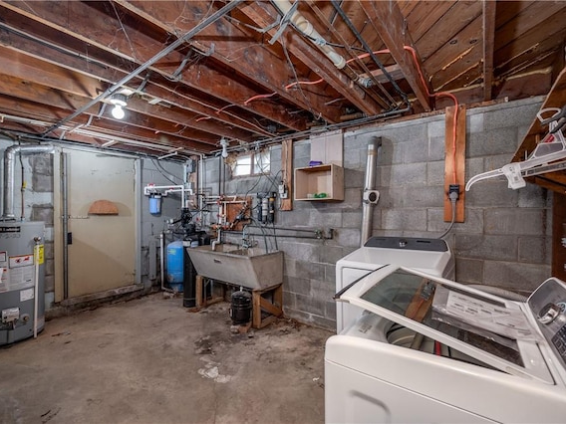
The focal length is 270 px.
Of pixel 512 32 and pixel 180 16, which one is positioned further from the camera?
pixel 512 32

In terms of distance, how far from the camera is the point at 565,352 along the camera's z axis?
2.45 feet

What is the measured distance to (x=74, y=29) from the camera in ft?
4.75

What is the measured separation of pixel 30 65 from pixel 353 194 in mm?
2921

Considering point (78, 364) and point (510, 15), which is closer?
point (510, 15)

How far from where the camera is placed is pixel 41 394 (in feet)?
6.70

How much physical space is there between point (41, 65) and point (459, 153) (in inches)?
134

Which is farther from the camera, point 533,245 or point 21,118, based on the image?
point 21,118

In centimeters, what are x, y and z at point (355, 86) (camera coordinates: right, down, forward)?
(56, -98, 213)

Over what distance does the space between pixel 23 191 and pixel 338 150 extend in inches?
152

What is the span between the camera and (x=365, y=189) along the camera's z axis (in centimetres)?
276

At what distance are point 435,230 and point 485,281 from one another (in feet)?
1.79

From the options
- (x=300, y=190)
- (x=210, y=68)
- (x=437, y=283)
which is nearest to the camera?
(x=437, y=283)

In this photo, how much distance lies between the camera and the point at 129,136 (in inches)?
137

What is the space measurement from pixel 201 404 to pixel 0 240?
2640mm

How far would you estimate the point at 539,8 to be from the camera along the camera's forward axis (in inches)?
57.2

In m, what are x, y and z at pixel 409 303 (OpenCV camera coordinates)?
(0.52, 0.37, 1.12)

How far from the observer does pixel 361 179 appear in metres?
2.90

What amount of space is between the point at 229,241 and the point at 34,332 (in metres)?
2.42

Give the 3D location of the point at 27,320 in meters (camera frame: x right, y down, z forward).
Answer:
(-2.72, 1.16, 2.86)

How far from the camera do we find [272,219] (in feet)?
11.8

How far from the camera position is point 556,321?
0.88 meters

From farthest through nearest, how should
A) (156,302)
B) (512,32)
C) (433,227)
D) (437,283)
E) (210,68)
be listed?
(156,302)
(433,227)
(210,68)
(512,32)
(437,283)
